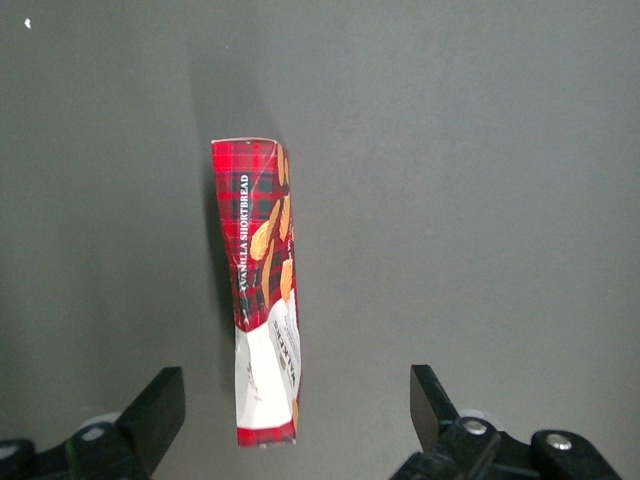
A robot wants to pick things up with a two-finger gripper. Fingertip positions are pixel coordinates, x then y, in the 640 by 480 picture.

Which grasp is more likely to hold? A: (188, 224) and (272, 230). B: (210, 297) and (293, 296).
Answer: B

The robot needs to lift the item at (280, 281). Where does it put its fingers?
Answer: [[211, 313], [308, 354]]

